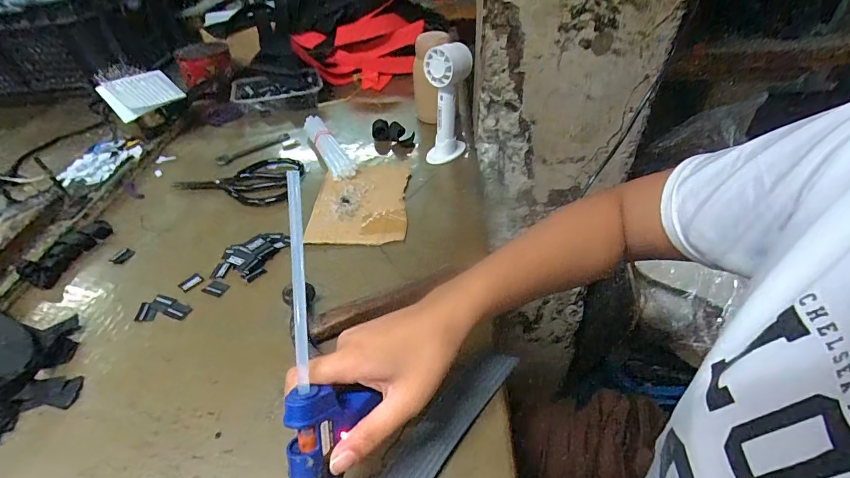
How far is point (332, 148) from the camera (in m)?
0.638
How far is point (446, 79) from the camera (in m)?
0.581
